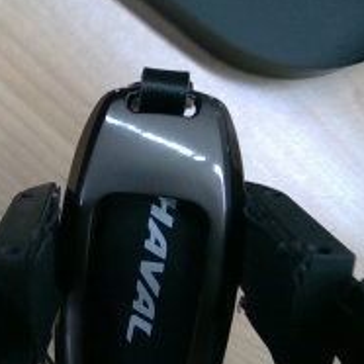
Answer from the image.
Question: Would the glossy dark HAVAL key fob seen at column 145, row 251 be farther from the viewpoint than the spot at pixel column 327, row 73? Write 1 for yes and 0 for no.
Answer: 0

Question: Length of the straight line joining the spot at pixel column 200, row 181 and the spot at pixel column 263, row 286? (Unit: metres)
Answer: Best guess: 0.023 metres.

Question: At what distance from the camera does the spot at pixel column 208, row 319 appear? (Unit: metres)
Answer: About 0.086 metres.

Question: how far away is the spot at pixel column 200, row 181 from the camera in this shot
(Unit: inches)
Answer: Looks like 3.2 inches.

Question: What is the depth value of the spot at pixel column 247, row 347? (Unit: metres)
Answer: It's roughly 0.246 metres from the lens.

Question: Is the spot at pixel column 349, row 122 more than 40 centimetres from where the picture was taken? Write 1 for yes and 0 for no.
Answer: 0

